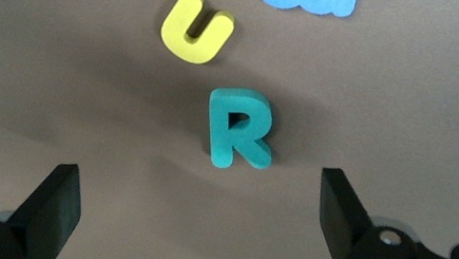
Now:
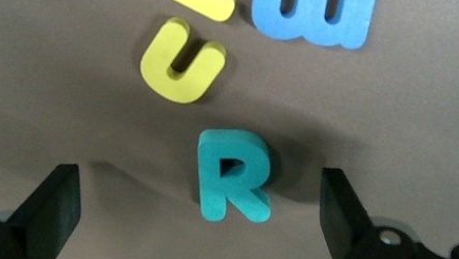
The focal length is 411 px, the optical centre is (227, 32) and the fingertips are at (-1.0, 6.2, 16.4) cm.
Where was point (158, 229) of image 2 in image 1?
[173, 176]
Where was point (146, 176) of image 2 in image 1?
[163, 128]
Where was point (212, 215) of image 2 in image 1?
[221, 162]
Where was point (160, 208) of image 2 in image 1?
[175, 157]
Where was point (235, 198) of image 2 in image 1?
[241, 148]
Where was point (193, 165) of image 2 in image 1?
[205, 118]
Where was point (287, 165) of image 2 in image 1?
[285, 119]
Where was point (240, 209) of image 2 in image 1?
[244, 158]
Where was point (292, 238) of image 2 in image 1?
[290, 184]
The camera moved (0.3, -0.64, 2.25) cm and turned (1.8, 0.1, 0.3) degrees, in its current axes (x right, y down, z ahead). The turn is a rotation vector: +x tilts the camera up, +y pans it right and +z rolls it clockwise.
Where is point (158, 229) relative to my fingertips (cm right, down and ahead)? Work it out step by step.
Match in image 1: (173, 176)
Lens distortion: small
With the camera's turn undone = (173, 176) rotated by (-1.8, -0.1, -0.3) degrees = (172, 191)
Disparity in y = 191 - 229 = -38 px
Pixels from centre = 191 - 32 = 159 px
Depth = (focal length * move down - pixels from centre * move ahead) / disparity = (411 * (-0.64) - 159 * 2.25) / (-38) = (-263.04 - 357.75) / (-38) = -620.79 / (-38) = 16.3 cm
Right of the camera = (x - centre x) * depth / focal length = (158 - 227) * 16.3 / 411 = -2.7 cm
Down from the camera = (y - centre y) * depth / focal length = (229 - 32) * 16.3 / 411 = 7.8 cm
Offset = (right, down, depth) - fingertips = (-2.7, 7.8, 16.3) - (-1.0, 6.2, 16.4) = (-1.7, 1.6, -0.1) cm
Between the fingers? maybe
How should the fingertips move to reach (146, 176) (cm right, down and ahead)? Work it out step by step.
Match in image 1: (163, 128)
Lens distortion: small
With the camera's turn undone = (163, 128) rotated by (-1.8, -0.1, -0.3) degrees = (162, 142)
Disparity in y = 142 - 176 = -34 px
Pixels from centre = 142 - 32 = 110 px
Depth = (focal length * move down - pixels from centre * move ahead) / disparity = (411 * (-0.64) - 110 * 2.25) / (-34) = (-263.04 - 247.5) / (-34) = -510.54 / (-34) = 15.0 cm
Right of the camera = (x - centre x) * depth / focal length = (146 - 227) * 15.0 / 411 = -3.0 cm
Down from the camera = (y - centre y) * depth / focal length = (176 - 32) * 15.0 / 411 = 5.3 cm
Offset = (right, down, depth) - fingertips = (-3.0, 5.3, 15.0) - (-1.0, 6.2, 16.4) = (-2.0, -0.9, -1.4) cm
Between the fingers? maybe
